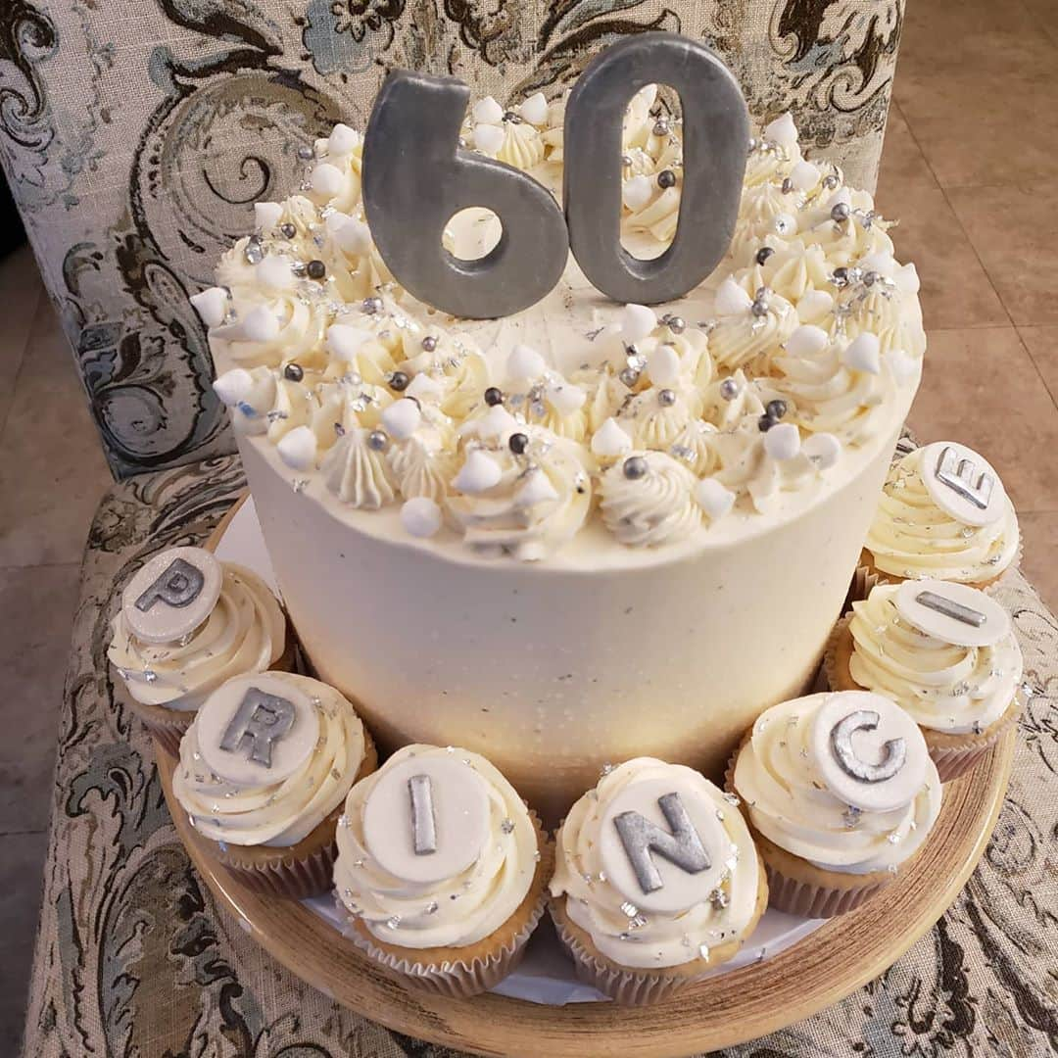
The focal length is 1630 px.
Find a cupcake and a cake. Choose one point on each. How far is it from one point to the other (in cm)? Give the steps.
Cupcake: pixel (440, 871), depth ≈ 45.8 cm
Cake: pixel (569, 458), depth ≈ 44.0 cm
Difference in the image plane ≈ 12.0 cm
Depth difference = 45.8 − 44.0 = 1.8 cm
Straight-line distance = √(difference in the image plane² + depth difference²) = √(12.0² + 1.8²) = 12.1 cm
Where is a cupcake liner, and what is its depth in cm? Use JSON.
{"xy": [468, 959], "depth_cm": 47.1}
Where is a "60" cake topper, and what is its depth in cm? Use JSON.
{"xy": [528, 211], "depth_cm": 47.1}
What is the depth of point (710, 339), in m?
0.478
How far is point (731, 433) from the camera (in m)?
0.452
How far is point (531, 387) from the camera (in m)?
0.458
